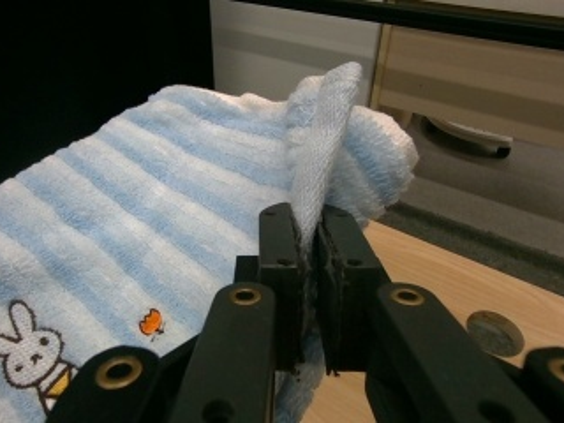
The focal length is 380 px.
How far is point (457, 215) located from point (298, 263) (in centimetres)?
145.7

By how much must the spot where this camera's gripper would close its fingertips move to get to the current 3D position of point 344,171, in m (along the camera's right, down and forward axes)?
(0.016, -0.020, 0.016)

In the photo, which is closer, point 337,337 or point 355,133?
point 337,337

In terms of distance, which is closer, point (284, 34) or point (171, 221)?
point (171, 221)

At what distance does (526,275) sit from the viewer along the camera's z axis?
46.91 inches

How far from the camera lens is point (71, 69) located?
1067 mm

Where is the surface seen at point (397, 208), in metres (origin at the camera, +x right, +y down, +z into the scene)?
(0.424, -0.010, 1.426)

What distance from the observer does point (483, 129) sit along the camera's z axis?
4.105 feet

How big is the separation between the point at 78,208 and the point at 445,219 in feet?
4.594

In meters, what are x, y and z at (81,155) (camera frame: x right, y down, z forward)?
(-0.088, -0.024, 0.165)

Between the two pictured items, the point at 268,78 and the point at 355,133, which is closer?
the point at 355,133

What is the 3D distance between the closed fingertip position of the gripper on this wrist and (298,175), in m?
0.017

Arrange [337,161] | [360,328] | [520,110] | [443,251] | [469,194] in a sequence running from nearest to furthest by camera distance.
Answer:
[360,328], [337,161], [443,251], [520,110], [469,194]

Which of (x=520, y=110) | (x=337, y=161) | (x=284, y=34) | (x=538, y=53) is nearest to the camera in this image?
(x=337, y=161)

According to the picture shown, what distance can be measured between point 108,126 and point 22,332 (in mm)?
102

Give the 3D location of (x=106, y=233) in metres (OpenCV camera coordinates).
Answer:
(-0.066, 0.008, 0.142)

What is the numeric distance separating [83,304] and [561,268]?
144.4 cm

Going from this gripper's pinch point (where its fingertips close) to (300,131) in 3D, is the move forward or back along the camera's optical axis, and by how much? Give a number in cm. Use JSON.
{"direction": "forward", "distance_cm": 4.9}

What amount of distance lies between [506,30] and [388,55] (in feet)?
1.606

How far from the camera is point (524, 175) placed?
1.594m

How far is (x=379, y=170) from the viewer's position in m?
0.127

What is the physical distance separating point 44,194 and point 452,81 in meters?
1.312

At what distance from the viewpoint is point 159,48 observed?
122.7 centimetres

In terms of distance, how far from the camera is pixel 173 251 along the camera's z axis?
0.457ft

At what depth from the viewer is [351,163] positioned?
12.9 cm

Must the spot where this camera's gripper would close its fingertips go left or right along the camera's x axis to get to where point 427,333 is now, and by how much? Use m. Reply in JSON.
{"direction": "right", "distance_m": 0.017}

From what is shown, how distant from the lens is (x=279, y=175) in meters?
0.161
